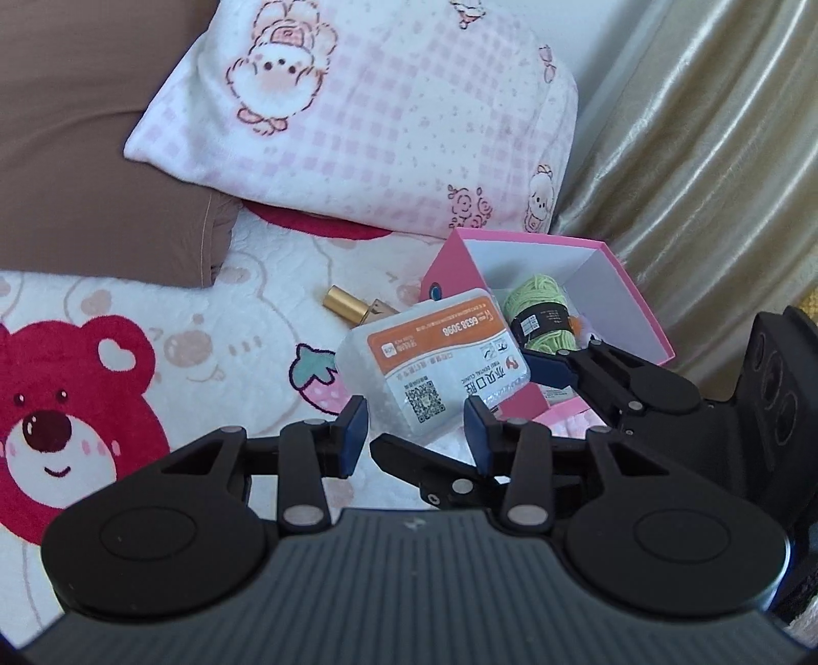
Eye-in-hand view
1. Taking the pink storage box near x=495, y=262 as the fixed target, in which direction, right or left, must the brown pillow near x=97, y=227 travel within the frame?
right
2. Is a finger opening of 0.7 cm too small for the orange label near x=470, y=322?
yes
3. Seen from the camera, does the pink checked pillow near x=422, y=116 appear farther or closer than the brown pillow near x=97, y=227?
farther
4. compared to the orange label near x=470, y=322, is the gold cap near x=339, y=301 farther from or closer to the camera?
farther
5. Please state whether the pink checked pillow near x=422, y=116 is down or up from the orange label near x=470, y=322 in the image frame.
up
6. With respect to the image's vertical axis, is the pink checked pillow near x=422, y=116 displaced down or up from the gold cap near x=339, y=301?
up
